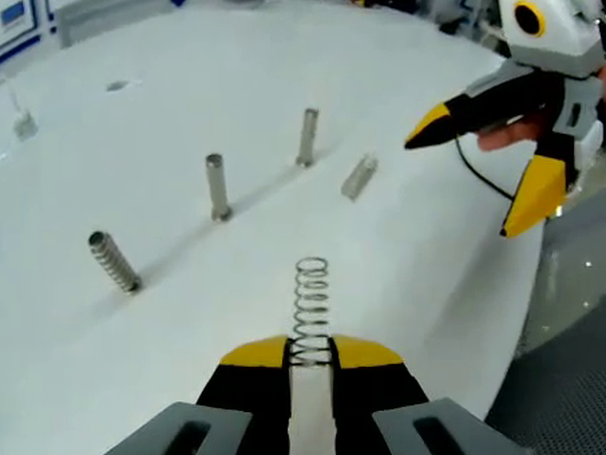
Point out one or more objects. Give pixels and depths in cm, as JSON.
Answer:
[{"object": "fitted spring", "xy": [115, 262], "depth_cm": 14.3}]

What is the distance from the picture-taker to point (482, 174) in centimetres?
29.7

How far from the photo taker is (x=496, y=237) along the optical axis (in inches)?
9.36

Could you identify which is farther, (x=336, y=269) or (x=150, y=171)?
(x=150, y=171)

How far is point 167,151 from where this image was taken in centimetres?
25.8

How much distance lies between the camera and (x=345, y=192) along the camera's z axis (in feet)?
0.797

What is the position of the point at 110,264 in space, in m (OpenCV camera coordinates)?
(-0.114, 0.024, 0.140)

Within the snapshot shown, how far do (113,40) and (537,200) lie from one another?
89.9 centimetres

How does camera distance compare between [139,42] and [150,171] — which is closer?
[150,171]

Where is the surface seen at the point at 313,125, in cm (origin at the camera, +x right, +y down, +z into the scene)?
(0.9, -8.6, 22.9)

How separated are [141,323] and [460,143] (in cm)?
40.7

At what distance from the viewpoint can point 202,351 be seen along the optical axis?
0.512 ft

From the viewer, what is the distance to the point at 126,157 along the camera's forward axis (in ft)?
0.811

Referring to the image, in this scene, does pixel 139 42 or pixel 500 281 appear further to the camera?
pixel 139 42

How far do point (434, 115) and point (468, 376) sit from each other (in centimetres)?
19.8

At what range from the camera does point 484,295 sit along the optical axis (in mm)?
198

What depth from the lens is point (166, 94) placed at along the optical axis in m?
0.330

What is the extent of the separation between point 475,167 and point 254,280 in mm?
295
